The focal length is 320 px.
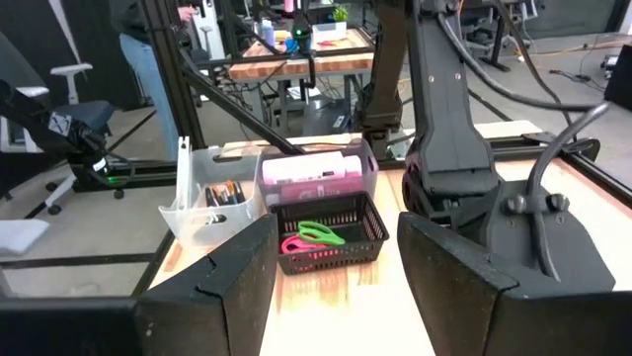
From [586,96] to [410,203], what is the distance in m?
3.570

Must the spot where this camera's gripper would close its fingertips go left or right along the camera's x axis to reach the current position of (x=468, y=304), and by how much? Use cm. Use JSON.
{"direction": "right", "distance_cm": 2.2}

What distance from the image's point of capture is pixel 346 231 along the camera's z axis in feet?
1.637

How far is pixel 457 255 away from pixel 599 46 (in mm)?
5492

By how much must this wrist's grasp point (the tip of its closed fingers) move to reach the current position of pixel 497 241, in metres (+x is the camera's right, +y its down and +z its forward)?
(0.092, 0.019, 0.070)

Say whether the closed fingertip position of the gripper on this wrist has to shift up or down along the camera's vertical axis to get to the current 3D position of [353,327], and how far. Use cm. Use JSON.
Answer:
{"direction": "down", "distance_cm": 15.6}

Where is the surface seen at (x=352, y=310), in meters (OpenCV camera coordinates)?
(0.046, 0.162, 0.388)

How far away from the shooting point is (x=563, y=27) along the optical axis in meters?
4.451

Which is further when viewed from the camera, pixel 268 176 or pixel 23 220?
pixel 23 220

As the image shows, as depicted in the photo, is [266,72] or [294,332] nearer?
[294,332]

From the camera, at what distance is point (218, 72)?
167.6cm

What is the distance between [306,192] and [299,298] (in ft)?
0.545

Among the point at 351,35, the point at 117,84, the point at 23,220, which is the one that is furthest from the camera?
the point at 117,84

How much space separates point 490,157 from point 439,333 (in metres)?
0.223

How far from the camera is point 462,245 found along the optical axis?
79 millimetres

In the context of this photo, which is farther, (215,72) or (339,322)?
(215,72)

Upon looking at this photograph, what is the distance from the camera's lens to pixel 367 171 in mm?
517

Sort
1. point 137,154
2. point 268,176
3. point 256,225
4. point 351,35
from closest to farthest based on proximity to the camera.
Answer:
1. point 256,225
2. point 268,176
3. point 351,35
4. point 137,154

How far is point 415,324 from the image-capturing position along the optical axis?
0.363 metres

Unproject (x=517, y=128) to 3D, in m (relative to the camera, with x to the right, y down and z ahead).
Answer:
(0.471, -0.109, 0.738)

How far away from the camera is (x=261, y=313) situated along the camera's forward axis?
0.084 meters

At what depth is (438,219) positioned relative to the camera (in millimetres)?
247

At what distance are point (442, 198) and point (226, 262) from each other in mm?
223

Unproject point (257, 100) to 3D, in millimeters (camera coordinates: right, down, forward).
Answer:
(-306, -402, 1728)

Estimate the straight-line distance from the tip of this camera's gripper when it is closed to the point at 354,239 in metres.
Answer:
0.384

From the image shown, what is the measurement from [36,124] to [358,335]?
658 millimetres

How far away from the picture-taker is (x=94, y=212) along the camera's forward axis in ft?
7.037
